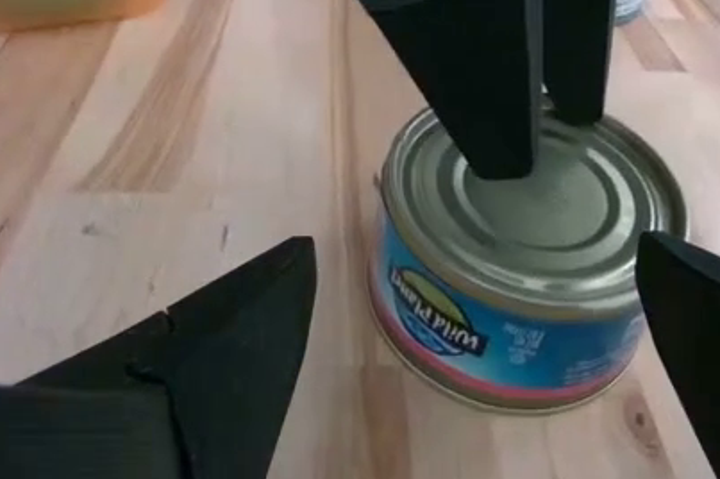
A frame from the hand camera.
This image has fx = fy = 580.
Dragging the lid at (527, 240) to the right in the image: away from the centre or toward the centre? away from the centre
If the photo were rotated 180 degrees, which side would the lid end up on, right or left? left
